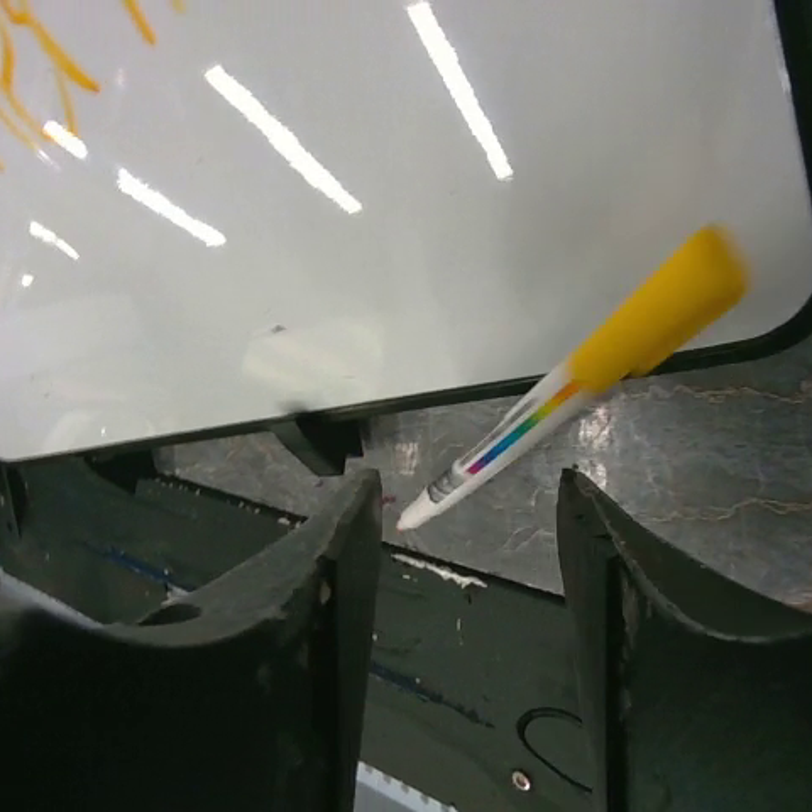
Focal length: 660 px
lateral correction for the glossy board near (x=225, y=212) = 65 mm left
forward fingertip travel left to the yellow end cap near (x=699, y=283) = 31 mm
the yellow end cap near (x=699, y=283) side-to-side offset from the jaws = 50 mm right
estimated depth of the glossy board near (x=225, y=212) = 175 mm
